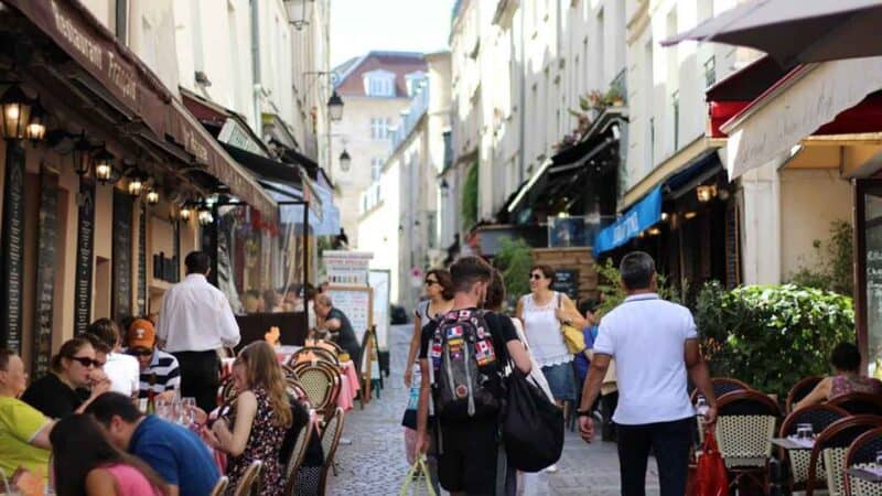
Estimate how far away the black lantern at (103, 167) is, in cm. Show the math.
Opposite edges: (104, 149), (102, 182)
True size ≈ 29.0 cm
Apparent size = √((104 − 102)² + (182 − 149)²) = 33 px
Focal length ≈ 1530 px
Depth = focal length × true size ÷ apparent size = 1530 × 29.0 ÷ 33 = 1344.5 cm
